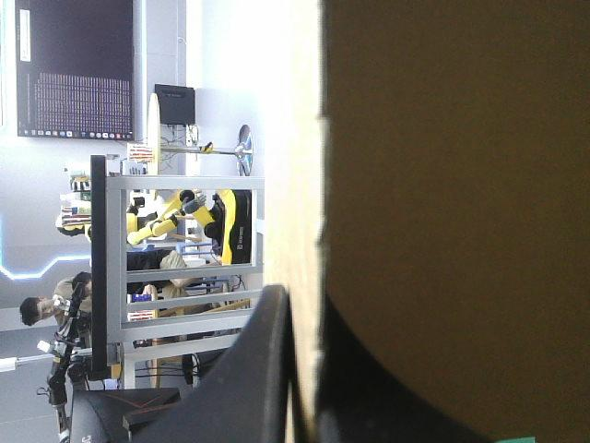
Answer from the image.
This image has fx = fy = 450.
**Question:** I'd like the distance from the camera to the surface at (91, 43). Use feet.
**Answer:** 15.5

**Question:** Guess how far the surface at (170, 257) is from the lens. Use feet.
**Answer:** 11.9

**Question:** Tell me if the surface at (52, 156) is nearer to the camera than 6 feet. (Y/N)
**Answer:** N

